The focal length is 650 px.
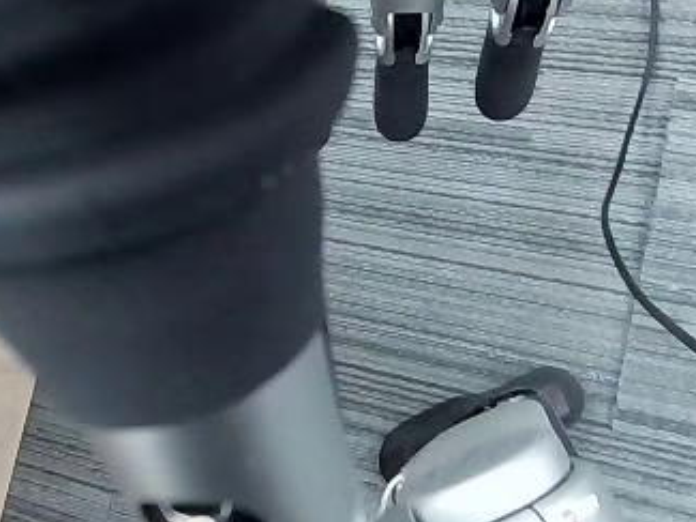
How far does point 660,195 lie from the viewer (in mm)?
598

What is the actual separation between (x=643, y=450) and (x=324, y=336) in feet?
1.92

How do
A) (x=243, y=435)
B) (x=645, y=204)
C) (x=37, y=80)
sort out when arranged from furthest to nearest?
(x=645, y=204), (x=243, y=435), (x=37, y=80)

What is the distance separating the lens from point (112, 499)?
65.6 centimetres

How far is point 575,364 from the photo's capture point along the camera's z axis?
1.947 ft

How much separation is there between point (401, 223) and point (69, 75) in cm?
60.4

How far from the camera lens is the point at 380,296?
636mm

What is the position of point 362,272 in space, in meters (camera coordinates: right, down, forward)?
(0.014, 0.012, 0.642)

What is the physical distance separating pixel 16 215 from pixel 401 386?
59.2 cm

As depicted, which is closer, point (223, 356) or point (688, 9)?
point (223, 356)

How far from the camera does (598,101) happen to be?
2.038 feet

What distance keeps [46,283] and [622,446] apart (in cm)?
60.9

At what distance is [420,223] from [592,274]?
16.3cm

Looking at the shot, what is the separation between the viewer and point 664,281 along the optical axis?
58.8cm

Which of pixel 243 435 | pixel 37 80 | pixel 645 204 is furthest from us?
pixel 645 204

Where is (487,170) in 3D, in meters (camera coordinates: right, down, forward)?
(0.132, -0.087, 0.633)

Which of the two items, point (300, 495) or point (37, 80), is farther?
point (300, 495)

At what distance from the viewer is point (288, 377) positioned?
0.06 metres

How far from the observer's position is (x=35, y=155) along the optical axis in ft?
0.14

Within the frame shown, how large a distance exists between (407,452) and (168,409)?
533 millimetres

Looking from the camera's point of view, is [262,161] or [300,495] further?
[300,495]

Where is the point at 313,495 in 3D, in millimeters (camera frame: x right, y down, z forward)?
(-4, 26, 72)

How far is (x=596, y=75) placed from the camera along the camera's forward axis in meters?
0.62
